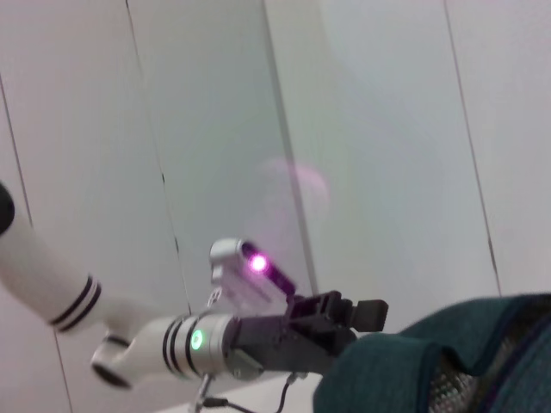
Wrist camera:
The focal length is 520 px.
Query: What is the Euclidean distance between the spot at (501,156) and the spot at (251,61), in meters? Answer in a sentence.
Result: The vector from the spot at (501,156) to the spot at (251,61) has a length of 0.94 metres.
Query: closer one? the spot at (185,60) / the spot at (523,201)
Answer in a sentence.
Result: Looking at the spot at (185,60) and the spot at (523,201), the camera sits closer to the spot at (523,201).
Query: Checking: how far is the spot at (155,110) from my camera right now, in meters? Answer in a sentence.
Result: Measured from the camera, the spot at (155,110) is 1.45 metres away.
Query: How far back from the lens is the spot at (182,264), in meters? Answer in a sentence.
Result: The spot at (182,264) lies at roughly 1.45 metres from the camera.
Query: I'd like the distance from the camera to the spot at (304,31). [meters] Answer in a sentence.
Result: In this image, the depth of the spot at (304,31) is roughly 1.25 metres.
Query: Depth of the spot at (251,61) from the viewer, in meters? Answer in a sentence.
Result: The camera is separated from the spot at (251,61) by 1.48 metres.
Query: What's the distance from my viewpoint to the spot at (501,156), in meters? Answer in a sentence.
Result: In camera coordinates, the spot at (501,156) has a depth of 0.69 metres.
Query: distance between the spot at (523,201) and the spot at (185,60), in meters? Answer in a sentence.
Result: The spot at (523,201) and the spot at (185,60) are 1.06 metres apart.
